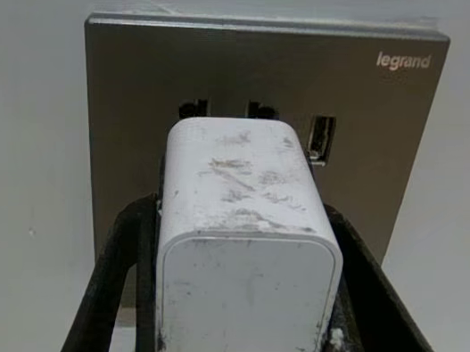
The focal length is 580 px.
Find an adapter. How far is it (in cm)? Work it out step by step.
Position in the image: (246, 289)
Edge pixels: (156, 294), (335, 298)
Apparent size = √((335 - 156)² + (298 - 294)²) = 179 px
Actual size ≈ 3.1 cm
Distance = focal length · actual size / apparent size = 580 · 3.1 / 179 = 10.0 cm
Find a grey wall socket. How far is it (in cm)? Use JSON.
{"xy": [234, 65], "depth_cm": 14.0}
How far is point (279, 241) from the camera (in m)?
0.09
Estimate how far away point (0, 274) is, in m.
0.19
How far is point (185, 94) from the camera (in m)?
0.14
